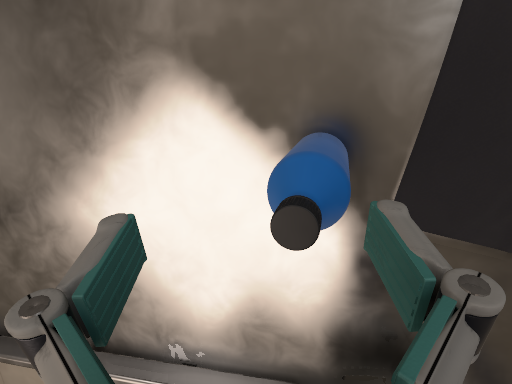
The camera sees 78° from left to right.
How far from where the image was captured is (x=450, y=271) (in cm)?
9.2

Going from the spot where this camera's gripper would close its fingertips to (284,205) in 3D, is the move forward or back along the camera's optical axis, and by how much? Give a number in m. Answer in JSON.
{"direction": "forward", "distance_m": 0.050}

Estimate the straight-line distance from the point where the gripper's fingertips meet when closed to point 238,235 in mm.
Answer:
319

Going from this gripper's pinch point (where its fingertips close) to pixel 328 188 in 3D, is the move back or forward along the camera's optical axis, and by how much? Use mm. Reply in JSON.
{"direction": "forward", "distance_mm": 88}

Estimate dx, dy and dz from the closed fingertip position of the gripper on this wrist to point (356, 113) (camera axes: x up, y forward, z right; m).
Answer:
(0.107, 0.229, 0.118)

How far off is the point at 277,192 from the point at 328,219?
0.042 meters

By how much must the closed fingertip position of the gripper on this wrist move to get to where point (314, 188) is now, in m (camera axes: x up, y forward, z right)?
(0.019, 0.082, 0.042)

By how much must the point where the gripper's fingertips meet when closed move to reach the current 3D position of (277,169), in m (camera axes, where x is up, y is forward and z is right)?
(0.034, 0.113, 0.018)

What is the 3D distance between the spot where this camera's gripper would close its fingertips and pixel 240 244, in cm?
32.4

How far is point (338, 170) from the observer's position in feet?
0.779

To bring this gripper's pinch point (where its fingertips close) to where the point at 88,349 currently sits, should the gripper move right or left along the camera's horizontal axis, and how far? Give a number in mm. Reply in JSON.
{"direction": "left", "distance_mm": 40}

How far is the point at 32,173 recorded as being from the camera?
517mm

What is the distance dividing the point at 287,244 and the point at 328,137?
186mm

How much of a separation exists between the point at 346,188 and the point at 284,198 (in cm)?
5.3

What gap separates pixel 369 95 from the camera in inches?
14.00

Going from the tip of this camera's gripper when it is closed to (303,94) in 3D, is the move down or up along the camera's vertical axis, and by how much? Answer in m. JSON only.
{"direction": "up", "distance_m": 0.132}

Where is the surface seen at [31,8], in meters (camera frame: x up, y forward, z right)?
(0.253, 0.433, -0.309)

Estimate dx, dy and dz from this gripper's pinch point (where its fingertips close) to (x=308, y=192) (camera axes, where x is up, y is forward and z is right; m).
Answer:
(0.016, 0.078, 0.037)

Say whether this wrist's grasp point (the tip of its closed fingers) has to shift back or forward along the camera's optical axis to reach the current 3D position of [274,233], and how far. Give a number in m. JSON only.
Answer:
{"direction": "forward", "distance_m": 0.056}

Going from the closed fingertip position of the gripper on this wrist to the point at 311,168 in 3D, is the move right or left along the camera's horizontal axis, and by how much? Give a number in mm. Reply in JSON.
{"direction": "right", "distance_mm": 42}
